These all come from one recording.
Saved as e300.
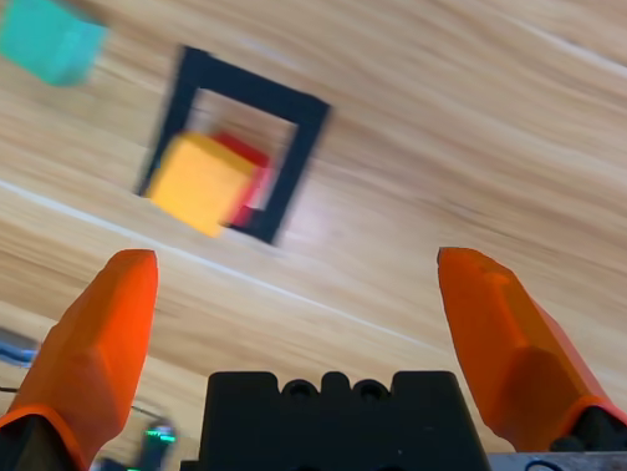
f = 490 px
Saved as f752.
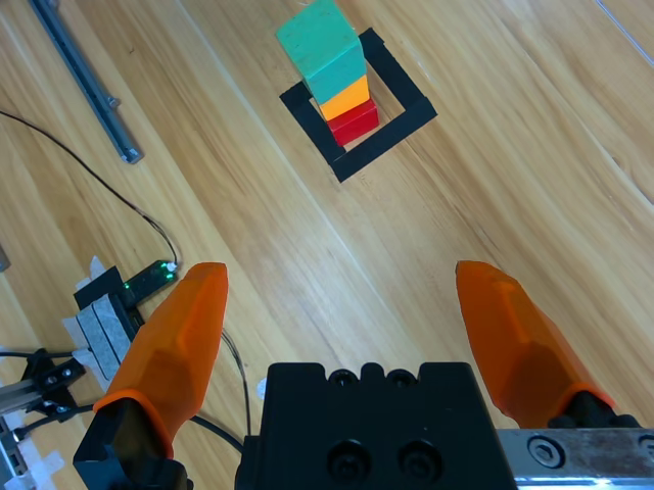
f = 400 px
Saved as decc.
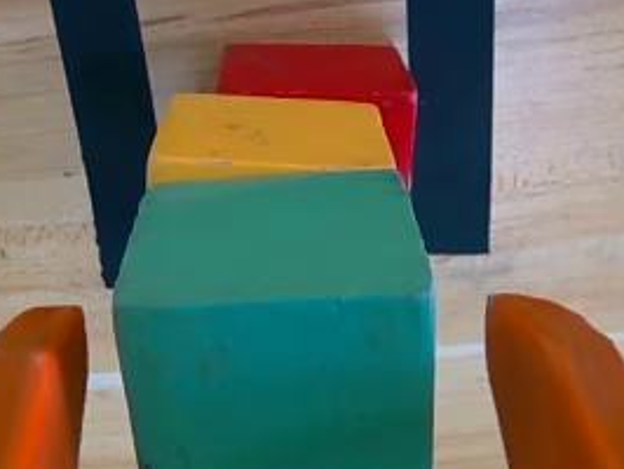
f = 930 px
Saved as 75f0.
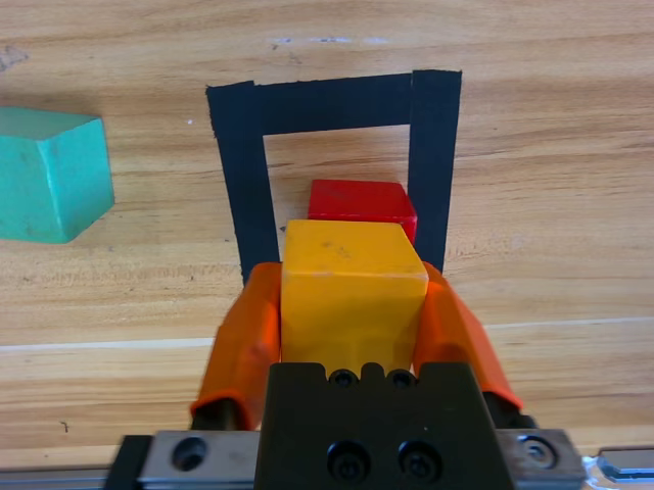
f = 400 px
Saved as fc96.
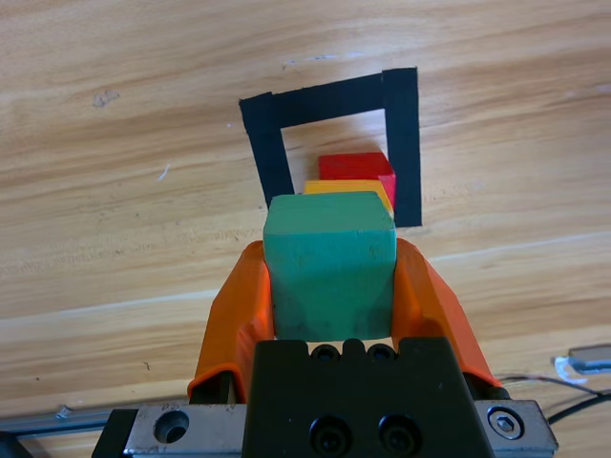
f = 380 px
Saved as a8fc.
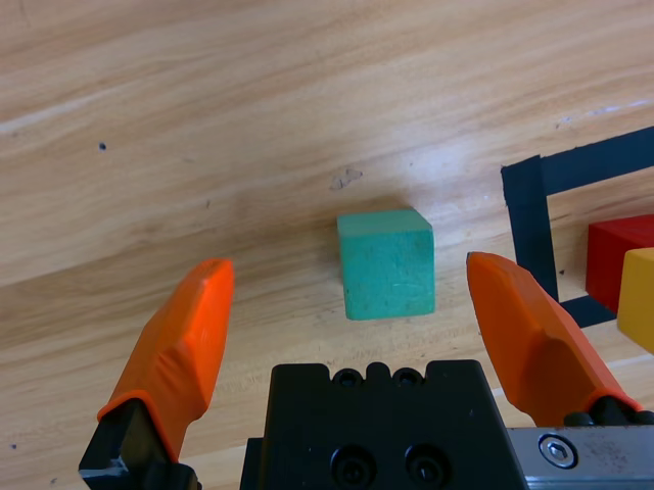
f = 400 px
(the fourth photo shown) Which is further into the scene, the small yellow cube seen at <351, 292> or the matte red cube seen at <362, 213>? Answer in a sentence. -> Of the small yellow cube seen at <351, 292> and the matte red cube seen at <362, 213>, the camera is farther from the matte red cube.
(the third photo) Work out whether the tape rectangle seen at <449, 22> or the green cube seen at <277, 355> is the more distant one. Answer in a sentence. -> Seen from the camera, of the tape rectangle seen at <449, 22> and the green cube seen at <277, 355> the further one is the tape rectangle.
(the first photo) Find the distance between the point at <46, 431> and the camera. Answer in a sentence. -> Relative to the camera, the point at <46, 431> sits at a depth of 8 centimetres.
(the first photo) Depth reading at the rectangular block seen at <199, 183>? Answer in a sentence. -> The rectangular block seen at <199, 183> appears at a camera distance of 24 centimetres.
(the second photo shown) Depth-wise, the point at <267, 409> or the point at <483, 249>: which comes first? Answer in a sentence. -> Of the point at <267, 409> and the point at <483, 249>, the camera is closer to the point at <267, 409>.
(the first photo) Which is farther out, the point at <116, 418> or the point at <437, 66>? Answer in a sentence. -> Between the point at <116, 418> and the point at <437, 66>, the greater distance from the camera belongs to the point at <437, 66>.
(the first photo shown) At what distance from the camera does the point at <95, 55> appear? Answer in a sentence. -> The point at <95, 55> lies at roughly 29 centimetres from the camera.
